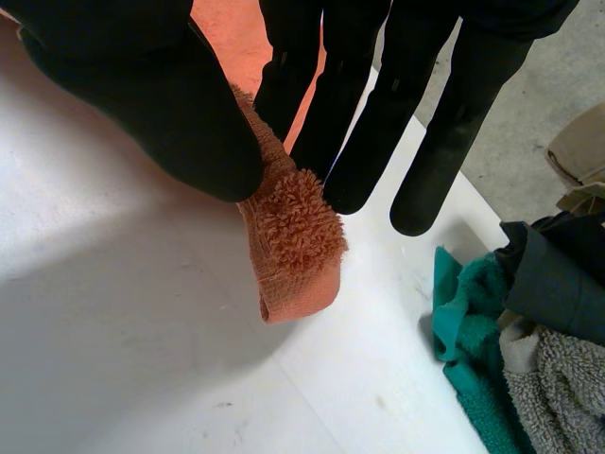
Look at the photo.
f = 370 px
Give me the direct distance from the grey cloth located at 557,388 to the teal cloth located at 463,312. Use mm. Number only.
64
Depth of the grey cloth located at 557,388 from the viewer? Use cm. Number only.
19.8
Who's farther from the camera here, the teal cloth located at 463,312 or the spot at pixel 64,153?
teal cloth located at 463,312
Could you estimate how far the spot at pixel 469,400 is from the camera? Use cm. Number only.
24.3
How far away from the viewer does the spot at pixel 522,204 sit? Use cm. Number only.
58.9
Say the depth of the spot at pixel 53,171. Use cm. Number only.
15.9
